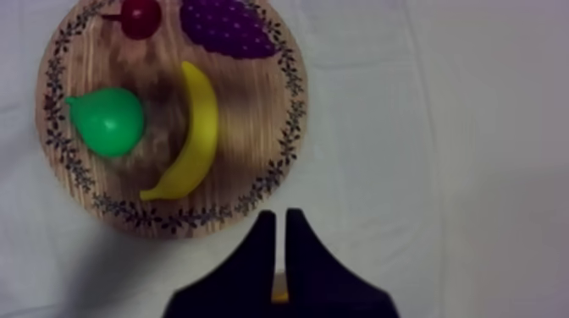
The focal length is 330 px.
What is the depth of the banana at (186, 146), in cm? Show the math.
Real size ≈ 12.2 cm
Opposite edges: (169, 199), (208, 80)
Size in the image = √((208 − 169)² + (199 − 80)²) = 125 px
Distance = focal length × real size ÷ size in the image = 330 × 12.2 ÷ 125 = 32.2 cm
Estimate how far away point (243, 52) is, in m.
0.326
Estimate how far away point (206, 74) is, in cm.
33.7
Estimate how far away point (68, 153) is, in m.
0.270
